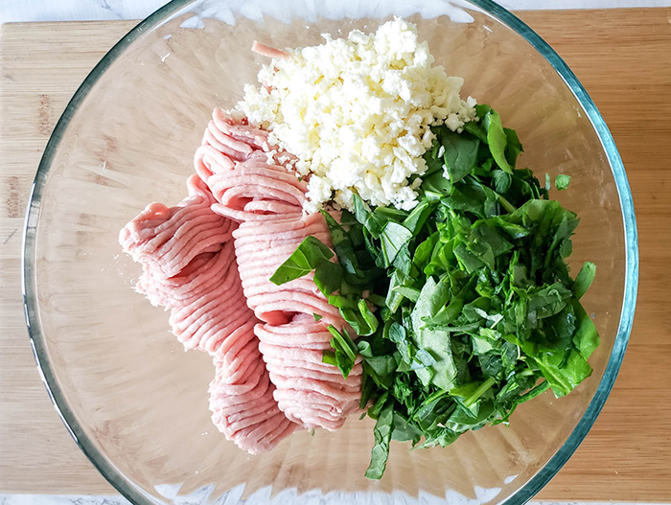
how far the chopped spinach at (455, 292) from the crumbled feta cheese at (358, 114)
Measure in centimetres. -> 8.8 centimeters
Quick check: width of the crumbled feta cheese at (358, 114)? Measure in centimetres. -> 9.9 centimeters
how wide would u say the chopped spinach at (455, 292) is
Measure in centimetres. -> 13.7 centimeters
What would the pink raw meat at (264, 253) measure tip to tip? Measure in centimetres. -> 15.4 centimeters
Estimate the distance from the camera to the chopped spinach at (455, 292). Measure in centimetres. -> 39.1 centimeters
